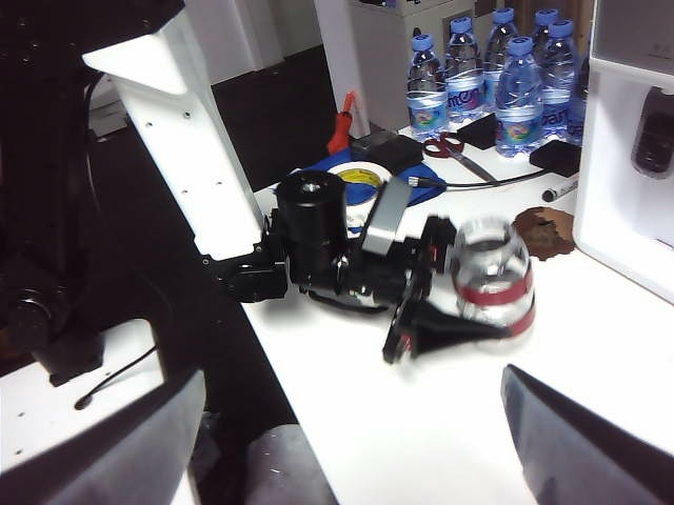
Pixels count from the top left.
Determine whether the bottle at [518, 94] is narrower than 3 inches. Yep.
